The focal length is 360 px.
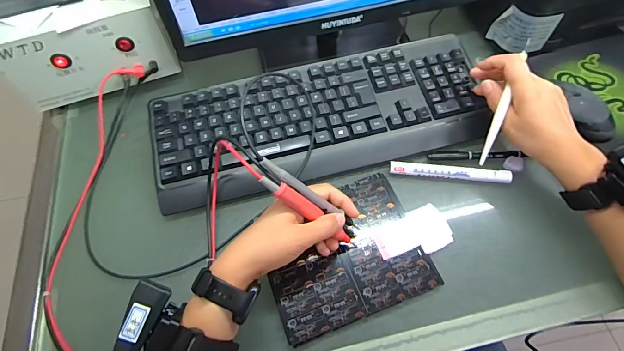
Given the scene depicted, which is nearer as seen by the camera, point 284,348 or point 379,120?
point 284,348

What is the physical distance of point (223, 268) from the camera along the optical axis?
0.326 metres

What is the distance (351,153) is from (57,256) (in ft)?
1.200

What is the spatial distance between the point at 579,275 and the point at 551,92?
20.0 centimetres

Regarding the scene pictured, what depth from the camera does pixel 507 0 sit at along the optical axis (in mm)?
489

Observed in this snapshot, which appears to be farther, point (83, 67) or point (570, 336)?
point (570, 336)

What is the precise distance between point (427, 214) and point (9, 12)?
57.5cm

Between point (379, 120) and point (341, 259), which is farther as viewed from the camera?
point (379, 120)

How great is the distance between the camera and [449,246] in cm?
40.6

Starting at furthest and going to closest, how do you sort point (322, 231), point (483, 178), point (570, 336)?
point (570, 336) > point (483, 178) > point (322, 231)

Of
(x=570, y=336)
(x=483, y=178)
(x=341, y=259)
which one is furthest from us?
(x=570, y=336)

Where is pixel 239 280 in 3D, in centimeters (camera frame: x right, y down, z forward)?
(-6.6, 9.5, 32.6)

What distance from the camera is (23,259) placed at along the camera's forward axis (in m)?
0.408

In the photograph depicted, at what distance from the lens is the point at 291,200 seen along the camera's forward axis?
0.336m

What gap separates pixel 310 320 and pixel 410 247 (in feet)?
0.437

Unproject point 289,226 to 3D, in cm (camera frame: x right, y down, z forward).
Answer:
(-2.1, 4.8, 33.7)

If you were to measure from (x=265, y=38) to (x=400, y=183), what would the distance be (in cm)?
29.8

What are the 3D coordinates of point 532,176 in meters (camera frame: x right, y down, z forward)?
(0.273, 0.001, 0.444)

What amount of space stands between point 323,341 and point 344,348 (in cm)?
2.2

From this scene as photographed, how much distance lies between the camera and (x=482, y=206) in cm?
42.5

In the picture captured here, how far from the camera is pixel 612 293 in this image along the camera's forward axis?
1.241ft

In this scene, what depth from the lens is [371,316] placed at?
37.3 centimetres

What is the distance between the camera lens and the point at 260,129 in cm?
45.1
